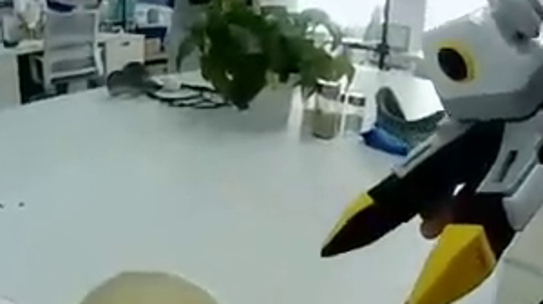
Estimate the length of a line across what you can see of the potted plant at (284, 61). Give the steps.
True size ~ 38.1 cm
Edge pixels: (185, 39), (350, 77)
Size in pixels = sqrt((350 - 185)**2 + (77 - 39)**2) = 169 px
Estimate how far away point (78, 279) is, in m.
0.38
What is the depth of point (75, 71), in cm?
269.7
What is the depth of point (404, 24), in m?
4.99
